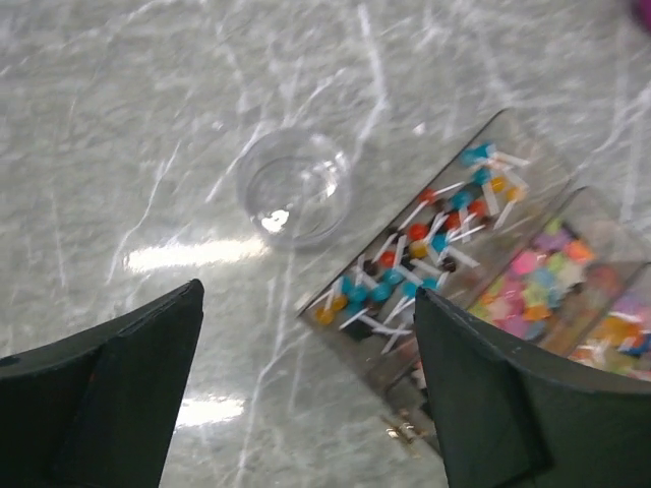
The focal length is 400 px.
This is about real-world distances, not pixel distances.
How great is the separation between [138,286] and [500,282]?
30.1 centimetres

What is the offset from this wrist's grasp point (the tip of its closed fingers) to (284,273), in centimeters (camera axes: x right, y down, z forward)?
(-2.7, 0.5, 18.4)

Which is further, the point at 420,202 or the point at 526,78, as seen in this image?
the point at 526,78

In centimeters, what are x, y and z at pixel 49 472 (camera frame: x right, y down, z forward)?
(-5.0, 4.1, 7.1)

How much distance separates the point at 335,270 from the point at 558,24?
323 millimetres

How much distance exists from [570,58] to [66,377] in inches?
18.33

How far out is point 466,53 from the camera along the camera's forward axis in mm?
368

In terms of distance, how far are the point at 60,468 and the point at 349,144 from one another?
1.028 feet

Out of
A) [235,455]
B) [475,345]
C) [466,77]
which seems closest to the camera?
[475,345]

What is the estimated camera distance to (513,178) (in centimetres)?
36.1

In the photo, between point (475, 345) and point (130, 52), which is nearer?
point (475, 345)

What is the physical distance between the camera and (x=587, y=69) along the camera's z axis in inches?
14.94

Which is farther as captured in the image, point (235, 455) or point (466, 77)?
point (466, 77)

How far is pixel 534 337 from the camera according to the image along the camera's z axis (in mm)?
337

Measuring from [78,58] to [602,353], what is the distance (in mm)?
509

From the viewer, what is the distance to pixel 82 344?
0.087m

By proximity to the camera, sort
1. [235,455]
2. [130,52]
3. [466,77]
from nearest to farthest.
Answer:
[235,455] → [130,52] → [466,77]

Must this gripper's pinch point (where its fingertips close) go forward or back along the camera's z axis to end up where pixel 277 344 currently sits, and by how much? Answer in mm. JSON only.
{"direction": "forward", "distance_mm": 179}

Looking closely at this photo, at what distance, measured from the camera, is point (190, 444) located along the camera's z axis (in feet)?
1.031

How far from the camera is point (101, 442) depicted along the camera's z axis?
0.272 feet

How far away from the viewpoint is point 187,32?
13.53 inches

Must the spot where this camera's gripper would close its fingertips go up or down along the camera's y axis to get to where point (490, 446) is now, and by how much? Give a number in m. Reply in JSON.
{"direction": "down", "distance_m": 0.024}

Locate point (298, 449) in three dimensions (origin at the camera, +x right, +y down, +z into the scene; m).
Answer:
(-0.021, 0.165, 0.322)

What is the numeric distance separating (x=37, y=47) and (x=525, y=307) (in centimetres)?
46.6

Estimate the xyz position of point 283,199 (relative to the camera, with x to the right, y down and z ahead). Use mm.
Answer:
(-35, -40, 339)

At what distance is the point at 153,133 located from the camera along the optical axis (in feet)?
1.092

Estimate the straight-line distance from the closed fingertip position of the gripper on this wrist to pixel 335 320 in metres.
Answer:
0.189
